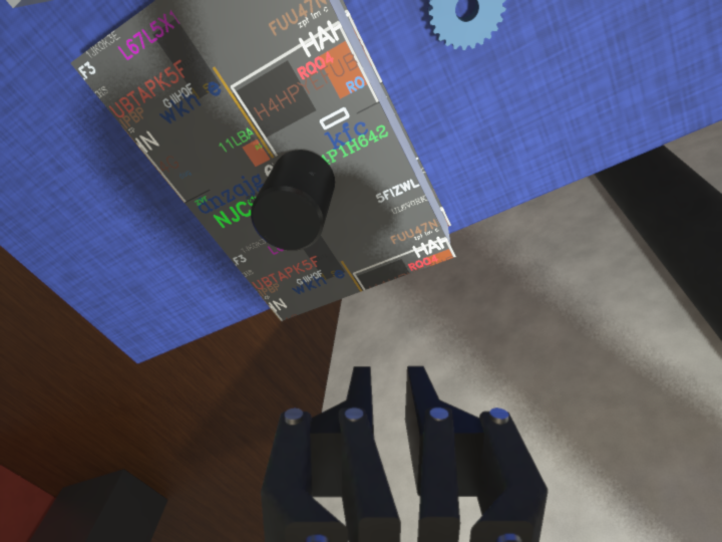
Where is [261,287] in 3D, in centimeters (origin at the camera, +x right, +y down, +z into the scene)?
(-6.1, 1.0, 28.2)

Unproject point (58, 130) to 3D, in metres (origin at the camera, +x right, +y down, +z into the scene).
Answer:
(-0.176, -0.082, 0.270)

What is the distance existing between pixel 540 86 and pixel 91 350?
1459mm

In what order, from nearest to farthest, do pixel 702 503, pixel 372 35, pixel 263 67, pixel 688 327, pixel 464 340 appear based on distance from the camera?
pixel 263 67, pixel 372 35, pixel 702 503, pixel 688 327, pixel 464 340

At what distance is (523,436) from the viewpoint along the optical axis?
1.501 ft

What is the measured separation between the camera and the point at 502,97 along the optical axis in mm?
240

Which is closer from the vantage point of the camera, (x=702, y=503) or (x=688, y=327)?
(x=702, y=503)

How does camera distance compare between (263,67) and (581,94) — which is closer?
(263,67)

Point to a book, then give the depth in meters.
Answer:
(263, 106), 0.217 meters

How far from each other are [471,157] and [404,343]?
42.6cm

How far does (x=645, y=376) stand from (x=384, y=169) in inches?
14.35

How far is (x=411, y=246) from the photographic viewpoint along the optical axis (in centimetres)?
25.6

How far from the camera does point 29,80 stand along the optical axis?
0.835 feet

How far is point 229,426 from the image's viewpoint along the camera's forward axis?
1520 millimetres

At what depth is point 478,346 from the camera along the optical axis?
576 millimetres

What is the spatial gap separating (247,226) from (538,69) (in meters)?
0.17

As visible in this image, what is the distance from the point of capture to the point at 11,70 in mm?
252

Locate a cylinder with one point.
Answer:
(294, 201)

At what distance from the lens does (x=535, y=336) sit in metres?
0.54

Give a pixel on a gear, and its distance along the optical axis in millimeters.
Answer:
(464, 25), 210 millimeters
